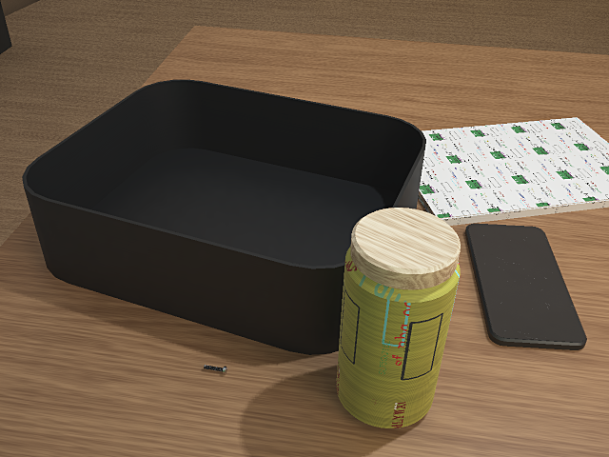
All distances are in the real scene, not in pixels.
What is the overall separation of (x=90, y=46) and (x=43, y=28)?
0.365 meters

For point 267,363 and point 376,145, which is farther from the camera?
point 376,145

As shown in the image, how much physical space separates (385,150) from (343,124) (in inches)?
1.96

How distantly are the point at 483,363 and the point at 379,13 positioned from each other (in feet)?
10.157

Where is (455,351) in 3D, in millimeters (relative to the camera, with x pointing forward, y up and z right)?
(476, -92, 113)

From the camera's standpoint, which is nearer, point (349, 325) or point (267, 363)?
point (349, 325)

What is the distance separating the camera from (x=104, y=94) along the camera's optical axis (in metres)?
2.455

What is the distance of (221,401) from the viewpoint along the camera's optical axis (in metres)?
0.436

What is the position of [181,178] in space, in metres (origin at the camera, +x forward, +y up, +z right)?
(0.659, 0.052, -0.128)

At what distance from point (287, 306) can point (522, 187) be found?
32.1 centimetres

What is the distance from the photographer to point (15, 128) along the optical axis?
87.55 inches

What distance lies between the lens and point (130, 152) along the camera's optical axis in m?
0.653

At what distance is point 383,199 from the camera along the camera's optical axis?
0.635 meters

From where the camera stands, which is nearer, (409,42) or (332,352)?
(332,352)

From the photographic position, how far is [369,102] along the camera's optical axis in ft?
2.696

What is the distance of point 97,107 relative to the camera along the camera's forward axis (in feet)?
7.768

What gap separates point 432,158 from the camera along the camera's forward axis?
0.689m
